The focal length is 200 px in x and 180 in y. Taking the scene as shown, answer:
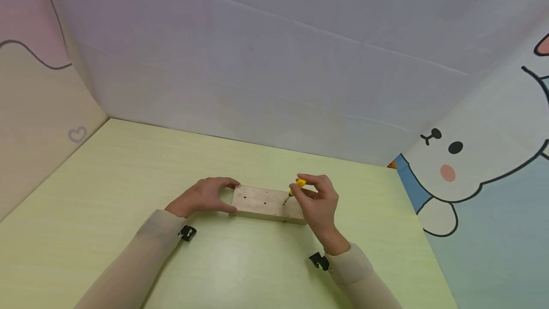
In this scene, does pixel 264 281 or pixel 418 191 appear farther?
pixel 418 191

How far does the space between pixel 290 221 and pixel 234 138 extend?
1.088ft

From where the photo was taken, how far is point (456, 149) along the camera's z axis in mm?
548

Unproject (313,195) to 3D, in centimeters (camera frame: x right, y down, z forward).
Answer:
(8.2, 9.8, 43.9)

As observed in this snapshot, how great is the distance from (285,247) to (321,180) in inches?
8.71

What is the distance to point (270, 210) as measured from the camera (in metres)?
0.500

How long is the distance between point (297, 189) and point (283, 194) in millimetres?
150

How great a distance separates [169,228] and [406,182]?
28.16 inches

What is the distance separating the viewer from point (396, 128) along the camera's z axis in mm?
641

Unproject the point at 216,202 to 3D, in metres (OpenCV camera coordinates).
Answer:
(-0.127, 0.114, 0.440)

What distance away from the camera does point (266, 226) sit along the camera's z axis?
0.507 meters

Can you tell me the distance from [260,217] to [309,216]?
16.5 cm

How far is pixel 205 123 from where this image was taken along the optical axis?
622 mm

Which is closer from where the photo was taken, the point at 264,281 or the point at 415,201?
the point at 264,281

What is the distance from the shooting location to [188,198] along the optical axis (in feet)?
1.394

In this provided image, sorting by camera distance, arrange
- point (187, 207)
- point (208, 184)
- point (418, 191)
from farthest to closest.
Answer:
point (418, 191)
point (208, 184)
point (187, 207)

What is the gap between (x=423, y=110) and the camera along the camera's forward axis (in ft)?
1.888

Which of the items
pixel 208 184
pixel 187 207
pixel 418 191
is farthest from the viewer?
pixel 418 191

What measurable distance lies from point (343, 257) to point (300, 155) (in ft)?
1.300

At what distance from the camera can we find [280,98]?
1.829 feet

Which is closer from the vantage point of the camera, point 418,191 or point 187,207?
point 187,207

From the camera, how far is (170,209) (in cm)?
40.3

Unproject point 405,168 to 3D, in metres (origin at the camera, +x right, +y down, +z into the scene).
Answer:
(0.447, 0.056, 0.706)
